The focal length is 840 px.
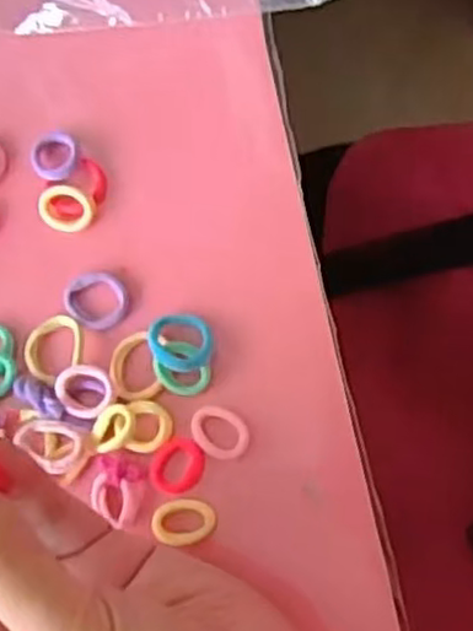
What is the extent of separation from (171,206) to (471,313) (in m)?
0.275

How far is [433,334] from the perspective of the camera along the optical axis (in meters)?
0.558

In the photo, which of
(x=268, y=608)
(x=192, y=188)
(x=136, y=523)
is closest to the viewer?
(x=268, y=608)

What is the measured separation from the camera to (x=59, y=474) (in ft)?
0.976

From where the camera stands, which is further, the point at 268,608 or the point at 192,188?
the point at 192,188

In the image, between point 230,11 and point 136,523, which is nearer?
point 136,523

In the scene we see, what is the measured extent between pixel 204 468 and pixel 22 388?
2.87 inches

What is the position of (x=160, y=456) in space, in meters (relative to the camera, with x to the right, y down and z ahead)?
(-0.027, 0.051, 0.302)

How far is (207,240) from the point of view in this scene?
1.056 feet

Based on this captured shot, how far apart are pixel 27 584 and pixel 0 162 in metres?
0.180

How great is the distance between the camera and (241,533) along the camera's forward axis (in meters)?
0.291

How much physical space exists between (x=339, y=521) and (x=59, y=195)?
159mm

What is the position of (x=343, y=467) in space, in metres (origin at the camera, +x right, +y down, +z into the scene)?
(0.038, 0.054, 0.295)

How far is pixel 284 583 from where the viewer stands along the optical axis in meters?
0.285

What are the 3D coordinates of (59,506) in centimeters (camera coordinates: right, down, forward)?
(-5.3, 5.7, 25.1)

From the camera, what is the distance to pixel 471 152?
57.2 centimetres

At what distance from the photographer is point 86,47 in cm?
34.0

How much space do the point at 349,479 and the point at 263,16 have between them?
0.580 feet

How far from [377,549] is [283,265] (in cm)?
10.9

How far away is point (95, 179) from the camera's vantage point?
0.328 meters

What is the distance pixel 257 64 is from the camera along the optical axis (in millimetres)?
329

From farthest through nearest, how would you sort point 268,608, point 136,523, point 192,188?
1. point 192,188
2. point 136,523
3. point 268,608
